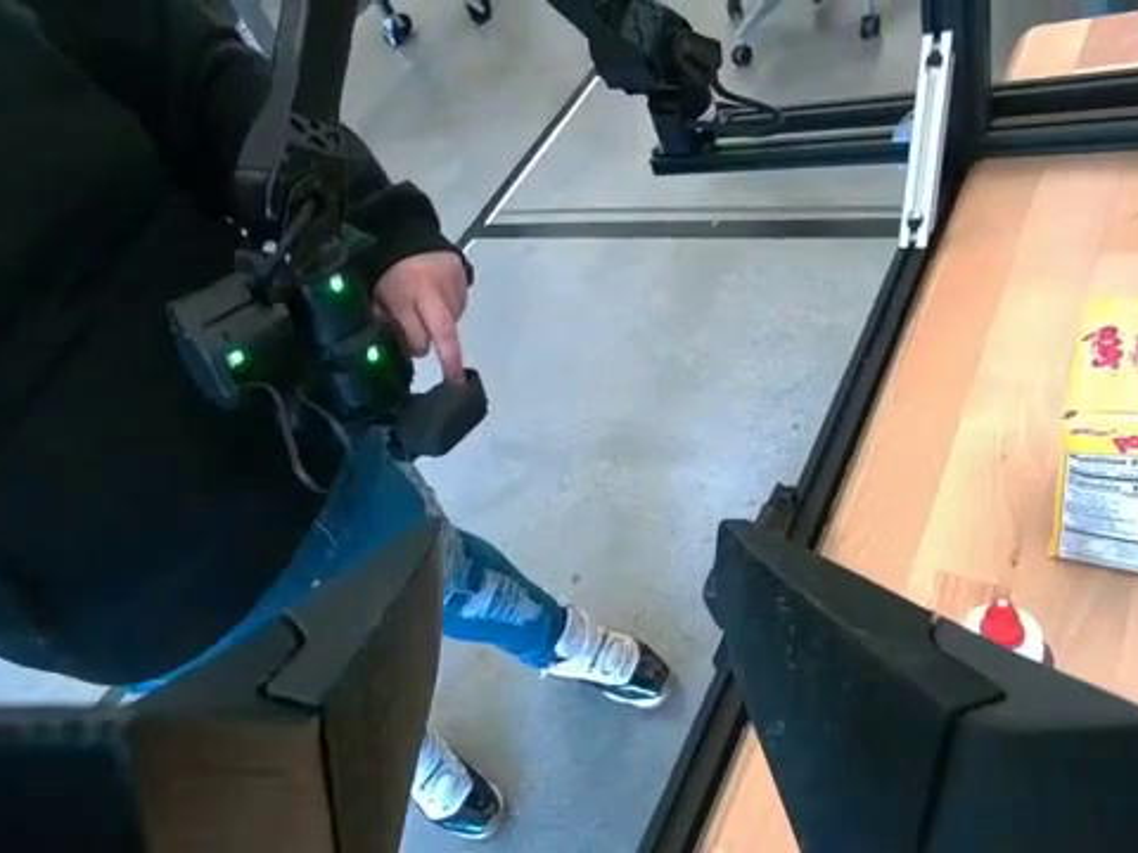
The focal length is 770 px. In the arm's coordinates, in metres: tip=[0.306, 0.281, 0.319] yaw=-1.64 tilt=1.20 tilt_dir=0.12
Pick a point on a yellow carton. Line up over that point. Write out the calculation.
Yellow carton: pixel (1127, 422)
Where the gripper would land: below the image
Offset right in the image ≈ 0.156 m
Offset up in the image ≈ 0.153 m
Image right, in the arm's axes = (cos(yaw), sin(yaw)) = (cos(-1.64), sin(-1.64)) = (-0.069, -0.998)
Image up, in the arm's axes = (-sin(yaw), cos(yaw)) = (0.998, -0.069)
Move = offset right × image right + offset up × image up = 0.156 × (-0.069, -0.998) + 0.153 × (0.998, -0.069) = (0.142, -0.166) m
Target = tip + move = (0.306, 0.281) + (0.142, -0.166) = (0.448, 0.115) m
Length of the move = √(0.142² + (-0.166)²) = 0.218 m
Already lined up (within 0.02 m)? 0.218 ≥ 0.02, so no
